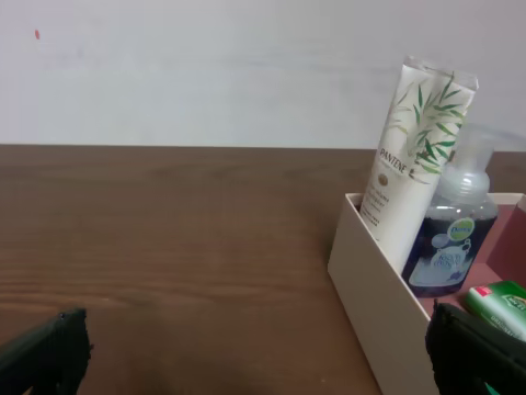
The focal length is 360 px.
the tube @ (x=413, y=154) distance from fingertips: 19.8 centimetres.
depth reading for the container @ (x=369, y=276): 26.8 centimetres.
